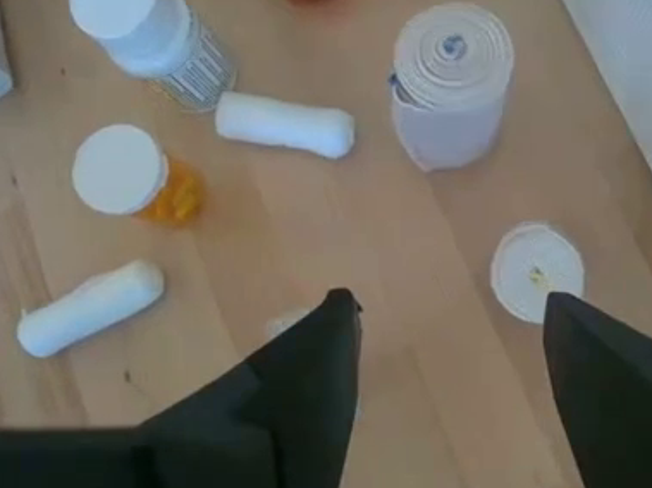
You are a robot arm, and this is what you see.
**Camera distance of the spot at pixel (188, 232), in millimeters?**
348 mm

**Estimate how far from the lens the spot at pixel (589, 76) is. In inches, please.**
12.2 in

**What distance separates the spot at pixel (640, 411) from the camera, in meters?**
0.066 m

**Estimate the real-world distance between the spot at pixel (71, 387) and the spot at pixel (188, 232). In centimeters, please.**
11.3 cm

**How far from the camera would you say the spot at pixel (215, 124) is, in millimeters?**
335 mm

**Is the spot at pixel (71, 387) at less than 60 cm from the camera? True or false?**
True

